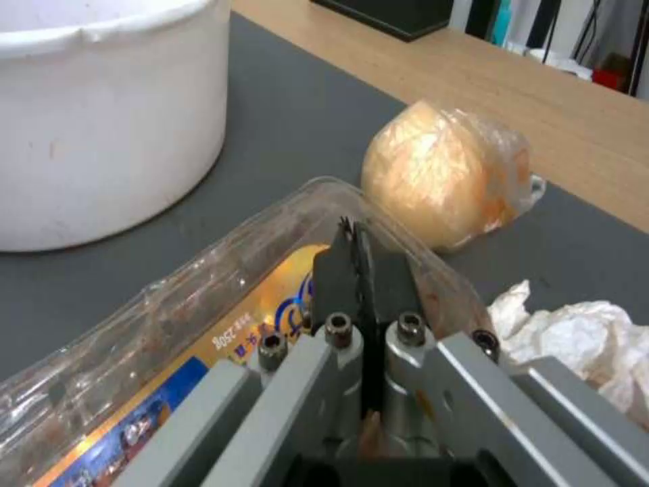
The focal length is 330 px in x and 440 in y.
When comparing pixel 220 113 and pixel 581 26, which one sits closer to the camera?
pixel 220 113

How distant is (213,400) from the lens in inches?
2.78

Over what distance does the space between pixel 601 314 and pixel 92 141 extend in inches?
10.20

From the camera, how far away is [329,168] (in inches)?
10.28

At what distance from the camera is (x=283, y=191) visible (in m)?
0.239

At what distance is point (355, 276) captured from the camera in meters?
0.119

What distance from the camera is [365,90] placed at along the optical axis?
1.160ft

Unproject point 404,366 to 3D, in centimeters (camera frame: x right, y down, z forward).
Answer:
(2.2, 2.6, 8.9)

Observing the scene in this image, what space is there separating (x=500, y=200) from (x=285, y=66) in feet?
0.871

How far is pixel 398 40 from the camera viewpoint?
47.6 cm

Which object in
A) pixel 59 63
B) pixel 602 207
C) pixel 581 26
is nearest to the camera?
pixel 59 63

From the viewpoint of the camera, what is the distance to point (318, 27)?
478 mm

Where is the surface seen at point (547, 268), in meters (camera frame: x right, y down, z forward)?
(0.144, 0.013, 0.209)

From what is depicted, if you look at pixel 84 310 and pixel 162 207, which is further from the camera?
pixel 162 207

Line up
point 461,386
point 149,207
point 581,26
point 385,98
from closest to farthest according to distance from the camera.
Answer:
1. point 461,386
2. point 149,207
3. point 385,98
4. point 581,26

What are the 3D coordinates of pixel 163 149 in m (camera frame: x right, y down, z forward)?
(-0.096, -0.041, 0.196)

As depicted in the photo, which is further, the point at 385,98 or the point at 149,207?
the point at 385,98

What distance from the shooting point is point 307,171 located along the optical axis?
256 mm

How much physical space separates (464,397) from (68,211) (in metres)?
0.205

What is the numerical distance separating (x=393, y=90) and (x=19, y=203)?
0.326 metres

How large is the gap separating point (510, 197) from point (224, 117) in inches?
8.03

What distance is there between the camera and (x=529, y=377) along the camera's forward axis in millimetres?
76
